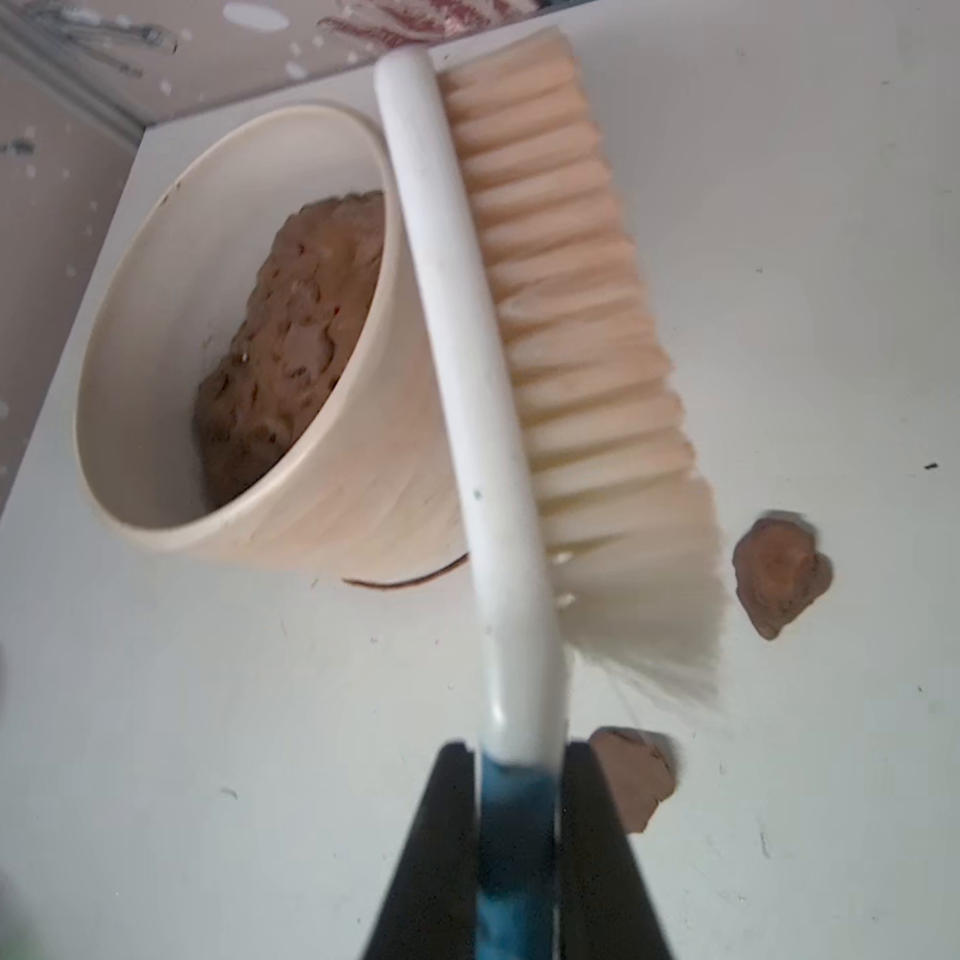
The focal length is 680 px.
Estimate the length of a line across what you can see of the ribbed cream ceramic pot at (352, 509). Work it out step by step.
True size ≈ 20.7 cm
Opposite edges: (208, 150), (283, 567)
Size in the image = √((283 - 208)² + (567 - 150)²) = 424 px
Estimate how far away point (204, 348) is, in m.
0.400
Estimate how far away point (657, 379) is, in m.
0.089
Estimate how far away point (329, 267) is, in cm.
37.1
